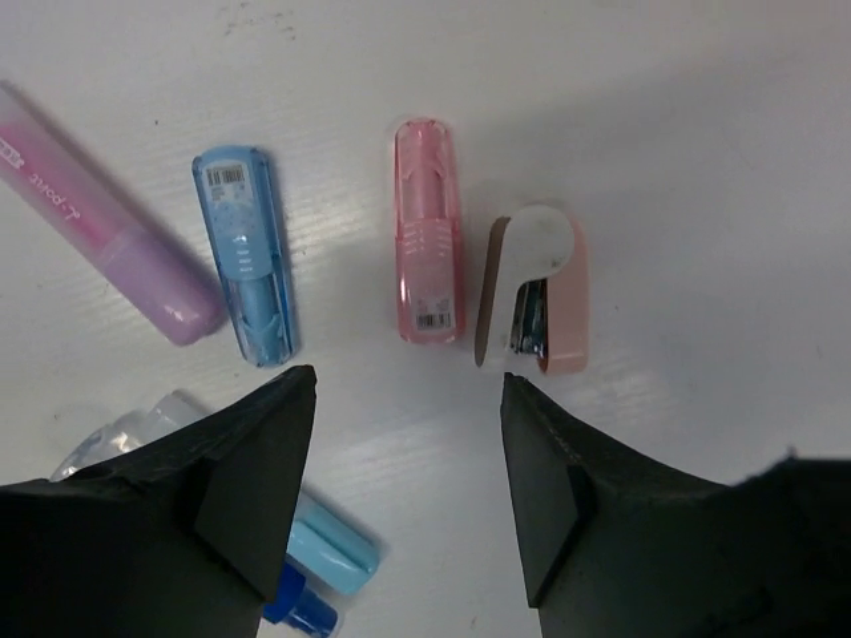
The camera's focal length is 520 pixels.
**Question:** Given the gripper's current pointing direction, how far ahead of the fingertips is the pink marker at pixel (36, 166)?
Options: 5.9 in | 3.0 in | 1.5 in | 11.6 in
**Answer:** 3.0 in

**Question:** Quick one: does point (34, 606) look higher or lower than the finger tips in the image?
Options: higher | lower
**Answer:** lower

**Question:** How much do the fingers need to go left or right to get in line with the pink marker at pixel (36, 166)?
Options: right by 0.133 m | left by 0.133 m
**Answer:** left by 0.133 m

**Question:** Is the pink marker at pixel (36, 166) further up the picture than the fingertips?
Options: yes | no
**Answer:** yes

